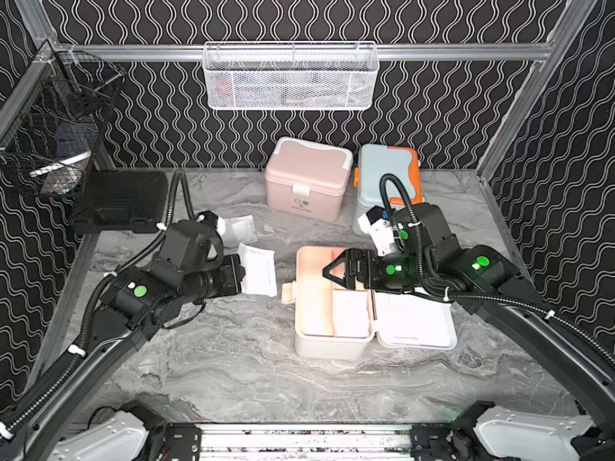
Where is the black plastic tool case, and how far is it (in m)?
(134, 200), 1.092 m
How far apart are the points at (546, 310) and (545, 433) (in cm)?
19.9
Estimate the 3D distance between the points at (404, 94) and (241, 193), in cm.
53.4
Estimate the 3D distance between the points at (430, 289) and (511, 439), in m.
0.270
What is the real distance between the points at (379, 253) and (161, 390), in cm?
54.4
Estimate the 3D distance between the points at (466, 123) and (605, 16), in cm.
37.3
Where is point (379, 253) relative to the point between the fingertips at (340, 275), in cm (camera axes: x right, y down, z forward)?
5.3, -4.8, -7.5
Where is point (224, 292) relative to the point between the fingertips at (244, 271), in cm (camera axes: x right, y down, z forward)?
-2.5, 2.1, -9.8
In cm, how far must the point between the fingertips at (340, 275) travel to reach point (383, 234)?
11.8
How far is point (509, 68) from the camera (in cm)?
100.4
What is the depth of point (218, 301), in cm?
96.0
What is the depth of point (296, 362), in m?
0.870
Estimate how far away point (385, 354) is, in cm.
87.9
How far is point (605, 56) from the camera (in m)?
0.817
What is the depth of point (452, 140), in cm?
119.2
